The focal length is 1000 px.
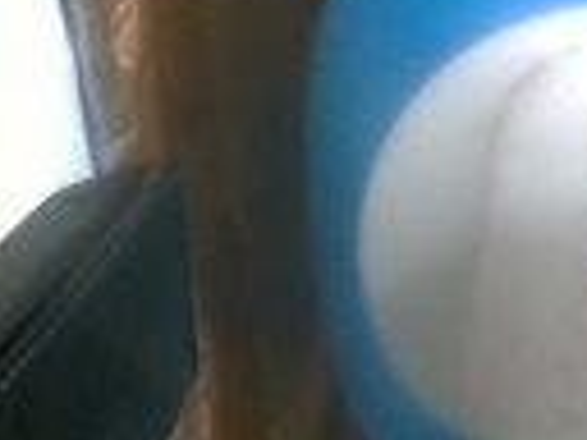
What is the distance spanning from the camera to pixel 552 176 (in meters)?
0.09

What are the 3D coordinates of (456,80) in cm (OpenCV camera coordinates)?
(1.5, -1.2, 8.7)

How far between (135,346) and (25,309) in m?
0.01

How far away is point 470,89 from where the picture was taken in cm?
8.7

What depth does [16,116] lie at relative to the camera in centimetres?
29.3

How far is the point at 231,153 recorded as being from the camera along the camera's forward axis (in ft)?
0.42

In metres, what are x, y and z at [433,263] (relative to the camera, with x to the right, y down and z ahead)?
(0.013, 0.004, 0.092)

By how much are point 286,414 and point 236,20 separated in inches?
2.12

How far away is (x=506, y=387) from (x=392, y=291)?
1.4cm

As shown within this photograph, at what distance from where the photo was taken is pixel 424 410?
9.8 cm

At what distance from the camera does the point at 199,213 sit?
0.10 metres

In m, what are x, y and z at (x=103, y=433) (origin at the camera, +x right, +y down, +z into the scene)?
(-0.014, 0.016, 0.080)

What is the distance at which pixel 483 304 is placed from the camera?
9.2 cm

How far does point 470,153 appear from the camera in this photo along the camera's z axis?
0.09 meters

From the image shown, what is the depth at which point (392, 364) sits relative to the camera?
0.10 metres
